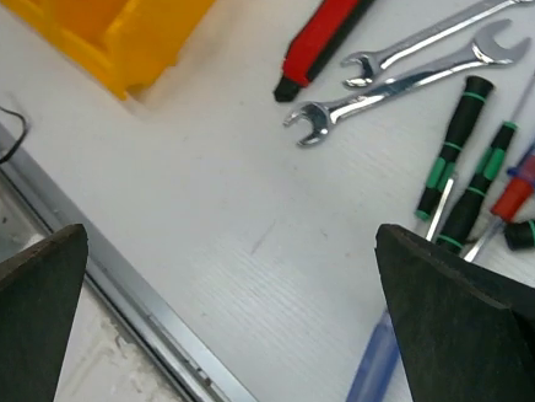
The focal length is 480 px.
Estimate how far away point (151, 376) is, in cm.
35.5
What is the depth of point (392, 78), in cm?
34.6
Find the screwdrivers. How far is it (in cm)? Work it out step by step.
Pixel: (457, 141)
Endpoints: (417, 216), (481, 79)
Apparent size = √((481 - 417)² + (216 - 79)²) = 151 px
Actual size ≈ 9.7 cm
Depth = focal length × actual size / apparent size = 480 × 9.7 / 151 = 30.8 cm
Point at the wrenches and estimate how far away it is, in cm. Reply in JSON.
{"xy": [444, 31], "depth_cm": 34.1}
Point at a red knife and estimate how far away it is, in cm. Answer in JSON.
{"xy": [346, 6], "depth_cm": 36.1}
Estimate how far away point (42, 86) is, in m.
0.516
